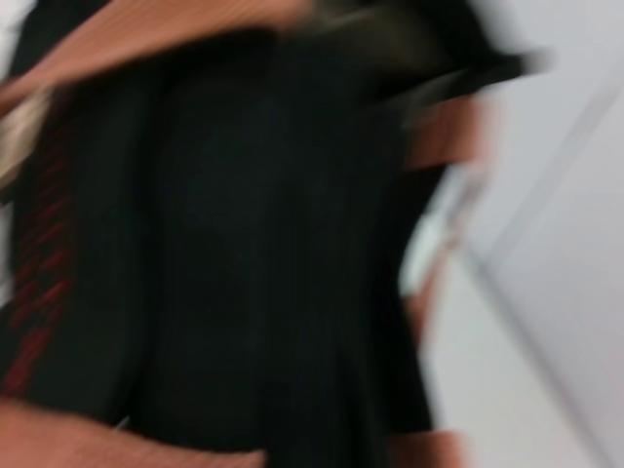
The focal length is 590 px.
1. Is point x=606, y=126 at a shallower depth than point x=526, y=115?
yes
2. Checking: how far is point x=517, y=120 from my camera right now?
Its depth is about 586 mm.
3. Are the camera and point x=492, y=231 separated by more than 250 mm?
yes
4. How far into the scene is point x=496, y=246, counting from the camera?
About 599 mm from the camera.
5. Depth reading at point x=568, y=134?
It's about 526 mm away.
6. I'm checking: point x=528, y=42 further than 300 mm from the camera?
yes
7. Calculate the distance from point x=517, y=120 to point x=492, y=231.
The distance is about 112 mm.
